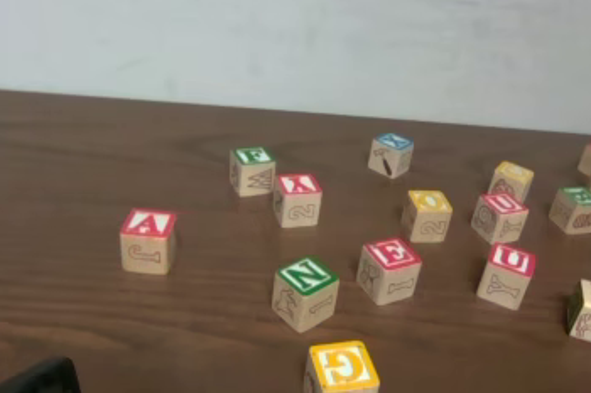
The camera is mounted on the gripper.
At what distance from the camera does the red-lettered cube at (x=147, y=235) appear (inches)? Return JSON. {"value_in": 13.6}
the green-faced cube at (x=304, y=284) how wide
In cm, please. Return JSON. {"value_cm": 4.0}
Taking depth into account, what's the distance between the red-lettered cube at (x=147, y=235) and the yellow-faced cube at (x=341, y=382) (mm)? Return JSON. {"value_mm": 158}
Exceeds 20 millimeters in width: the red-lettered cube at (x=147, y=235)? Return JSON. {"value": true}
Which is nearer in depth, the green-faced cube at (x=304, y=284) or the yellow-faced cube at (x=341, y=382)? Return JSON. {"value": "yellow-faced cube"}
